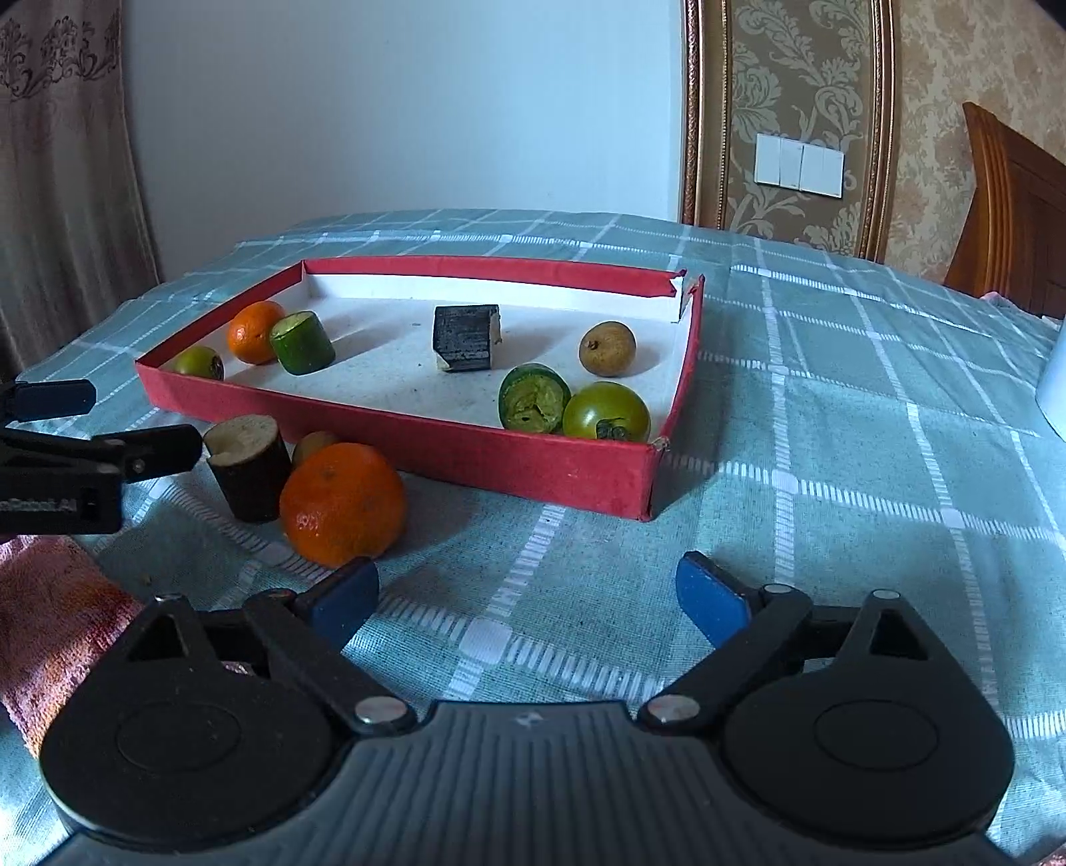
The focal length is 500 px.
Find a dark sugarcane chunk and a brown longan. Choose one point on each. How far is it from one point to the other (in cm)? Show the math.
Dark sugarcane chunk: at (466, 338), depth ≈ 25.4 cm
Brown longan: at (606, 349), depth ≈ 24.6 cm
Gap in the image plane ≈ 7.2 cm
Depth gap = 25.4 − 24.6 = 0.8 cm
Distance = √(gap in the image plane² + depth gap²) = √(7.2² + 0.8²) = 7.2 cm
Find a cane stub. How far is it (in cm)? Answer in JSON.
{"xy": [248, 475], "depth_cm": 16.9}
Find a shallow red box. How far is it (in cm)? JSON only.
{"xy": [426, 439], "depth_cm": 18.4}
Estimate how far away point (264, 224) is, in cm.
91.9
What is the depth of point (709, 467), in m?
0.202
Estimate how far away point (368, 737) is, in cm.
5.2
